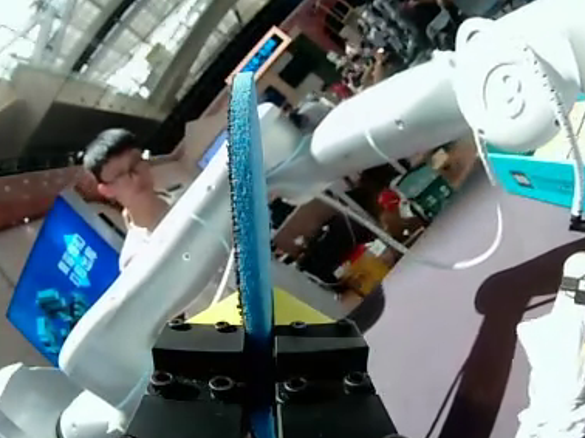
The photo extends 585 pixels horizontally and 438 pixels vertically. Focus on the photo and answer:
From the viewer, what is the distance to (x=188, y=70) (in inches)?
247.47

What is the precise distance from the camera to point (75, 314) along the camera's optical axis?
127.6 cm

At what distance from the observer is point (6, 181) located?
8.781 ft

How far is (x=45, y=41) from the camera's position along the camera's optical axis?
3279 mm

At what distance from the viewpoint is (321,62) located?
623.4 centimetres

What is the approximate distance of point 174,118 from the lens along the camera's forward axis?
6.75 metres

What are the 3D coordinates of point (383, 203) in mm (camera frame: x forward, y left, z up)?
(2441, -695, 105)

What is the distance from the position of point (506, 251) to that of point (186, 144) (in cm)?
747.4

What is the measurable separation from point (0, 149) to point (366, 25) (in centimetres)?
605.6

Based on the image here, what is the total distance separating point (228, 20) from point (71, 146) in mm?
4173

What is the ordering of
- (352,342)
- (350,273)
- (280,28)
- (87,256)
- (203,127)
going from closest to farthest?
(352,342) → (87,256) → (350,273) → (280,28) → (203,127)

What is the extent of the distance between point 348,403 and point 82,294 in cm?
154.5

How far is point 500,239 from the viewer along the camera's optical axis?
2.059 feet

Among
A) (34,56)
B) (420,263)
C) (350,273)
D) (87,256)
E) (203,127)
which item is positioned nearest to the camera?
(420,263)

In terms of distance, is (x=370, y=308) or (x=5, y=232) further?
(x=5, y=232)

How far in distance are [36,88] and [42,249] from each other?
4.21 metres

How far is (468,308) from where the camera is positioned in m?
0.59

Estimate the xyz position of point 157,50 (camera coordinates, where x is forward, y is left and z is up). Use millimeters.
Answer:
(5438, 2673, 3304)

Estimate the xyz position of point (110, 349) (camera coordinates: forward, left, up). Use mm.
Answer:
(308, 199, -156)

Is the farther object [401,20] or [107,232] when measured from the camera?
[401,20]

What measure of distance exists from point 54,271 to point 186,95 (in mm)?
6372

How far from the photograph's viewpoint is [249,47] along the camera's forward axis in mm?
6389
